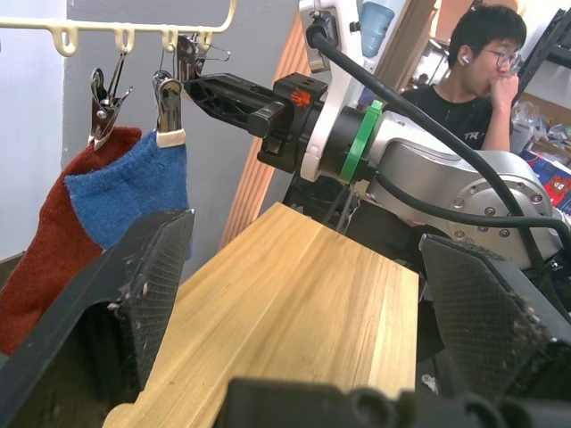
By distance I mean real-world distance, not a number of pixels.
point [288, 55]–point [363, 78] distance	0.37 m
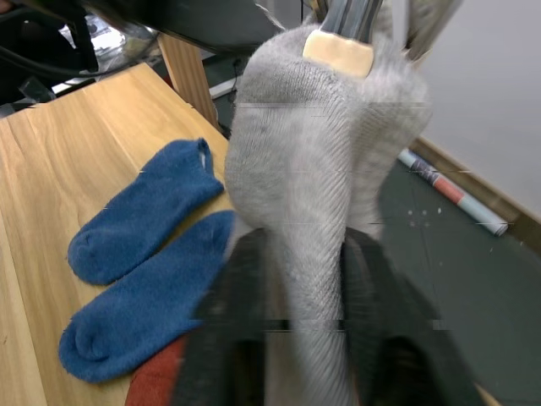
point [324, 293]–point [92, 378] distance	0.22 m
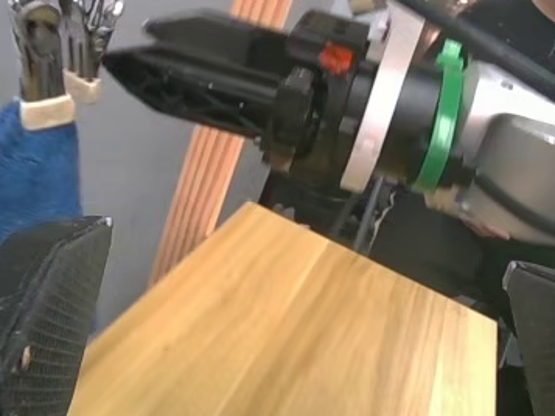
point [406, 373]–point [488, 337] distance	0.14 m
